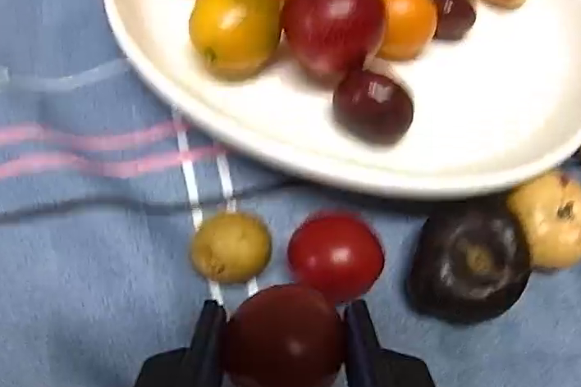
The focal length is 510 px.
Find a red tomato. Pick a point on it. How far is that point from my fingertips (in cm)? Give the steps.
Where the fingertips would meet: at (280, 315), depth ≈ 13.1 cm
Red tomato: at (334, 251), depth ≈ 16.2 cm
Forward = object depth - fingertip depth = 16.2 - 13.1 = 3.1 cm
Right of the fingertips ≈ 1.7 cm
Down from the fingertips ≈ -1.3 cm
Total distance = sqrt(forward^2 + right^2 + down^2) = sqrt(3.1^2 + 1.7^2 + (-1.3)^2) = 3.8 cm
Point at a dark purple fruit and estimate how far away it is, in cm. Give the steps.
Location: (371, 102)
Opposite edges: (339, 84), (407, 129)
Apparent size = sqrt((407 - 339)^2 + (129 - 84)^2) = 82 px
Real size ≈ 3.1 cm
Depth = focal length * real size / apparent size = 510 * 3.1 / 82 = 19.3 cm
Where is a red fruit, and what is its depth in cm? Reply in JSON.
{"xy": [334, 21], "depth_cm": 18.0}
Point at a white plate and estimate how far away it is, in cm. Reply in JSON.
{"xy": [508, 99], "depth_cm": 22.4}
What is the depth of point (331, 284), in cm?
16.1
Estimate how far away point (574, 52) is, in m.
0.228
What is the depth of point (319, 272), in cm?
16.2
